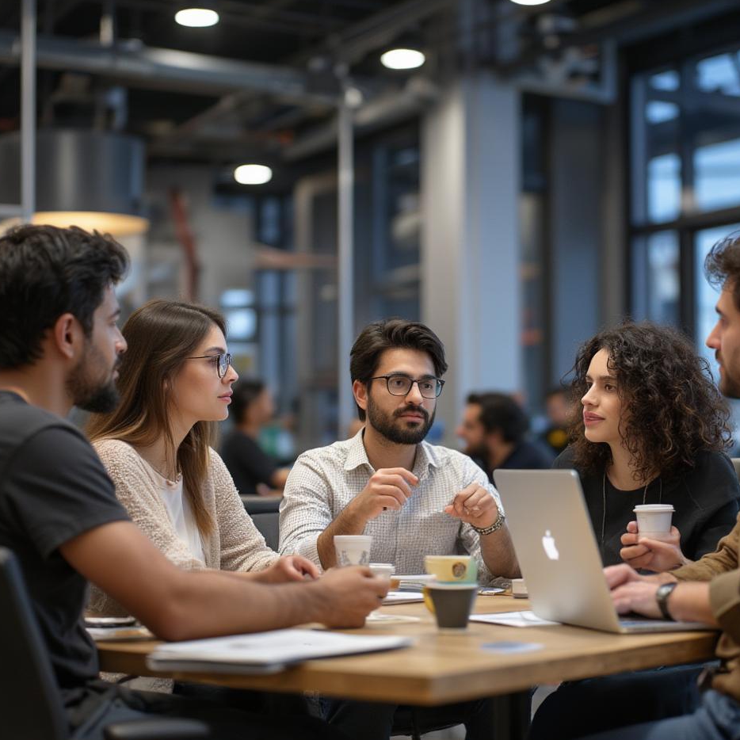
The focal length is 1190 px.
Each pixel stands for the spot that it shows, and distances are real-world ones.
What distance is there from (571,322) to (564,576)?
802 cm

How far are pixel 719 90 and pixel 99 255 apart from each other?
7.92m

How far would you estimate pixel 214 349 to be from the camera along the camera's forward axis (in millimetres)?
2823

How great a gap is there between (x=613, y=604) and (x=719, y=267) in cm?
71

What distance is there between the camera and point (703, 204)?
30.2ft

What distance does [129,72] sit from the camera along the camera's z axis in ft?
26.7

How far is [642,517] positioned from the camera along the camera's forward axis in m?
2.38

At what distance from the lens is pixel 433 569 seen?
6.96 feet

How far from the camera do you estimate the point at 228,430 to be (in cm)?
874

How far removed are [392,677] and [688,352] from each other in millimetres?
1704

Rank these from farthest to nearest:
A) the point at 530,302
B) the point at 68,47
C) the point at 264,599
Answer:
the point at 530,302
the point at 68,47
the point at 264,599

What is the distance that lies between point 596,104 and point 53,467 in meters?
8.93

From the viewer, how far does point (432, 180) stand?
9200mm

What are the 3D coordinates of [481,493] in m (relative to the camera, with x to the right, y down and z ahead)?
(0.25, 0.28, 2.72)

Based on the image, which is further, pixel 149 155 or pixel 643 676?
pixel 149 155

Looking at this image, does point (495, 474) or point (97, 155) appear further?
point (97, 155)

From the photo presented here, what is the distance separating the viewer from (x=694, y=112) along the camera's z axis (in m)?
9.30

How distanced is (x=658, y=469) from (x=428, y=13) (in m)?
6.07

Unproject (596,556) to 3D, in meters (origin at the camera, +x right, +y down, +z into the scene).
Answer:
(0.37, 0.30, 1.92)

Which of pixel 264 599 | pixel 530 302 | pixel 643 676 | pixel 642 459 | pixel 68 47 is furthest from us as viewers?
pixel 530 302

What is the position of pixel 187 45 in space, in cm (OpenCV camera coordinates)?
(-144, -256, 944)

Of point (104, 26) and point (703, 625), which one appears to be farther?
point (104, 26)

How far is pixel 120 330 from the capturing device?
2.52m
